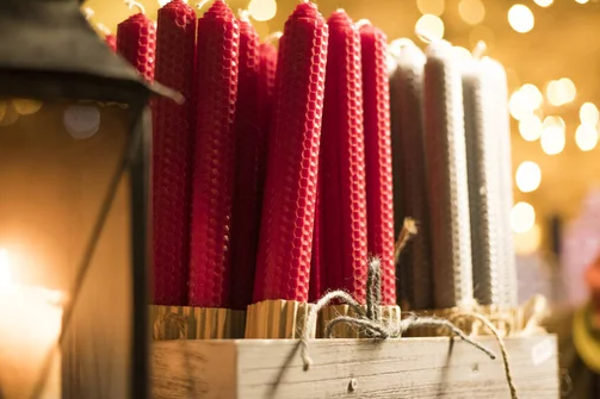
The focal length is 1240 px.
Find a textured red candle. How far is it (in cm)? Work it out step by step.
Pixel: (294, 161)
Edge pixels: (279, 299), (308, 1)
Size in pixels = sqrt((308 - 279)^2 + (299 - 1)^2) = 299 px
True size: about 19.9 cm
Depth = focal length * true size / size in pixels = 1240 * 19.9 / 299 = 82.5 cm
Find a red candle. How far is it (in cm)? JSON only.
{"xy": [172, 154], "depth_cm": 83.7}
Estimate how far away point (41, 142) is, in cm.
77.4
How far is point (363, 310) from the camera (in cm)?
82.1
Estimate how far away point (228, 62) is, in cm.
84.1
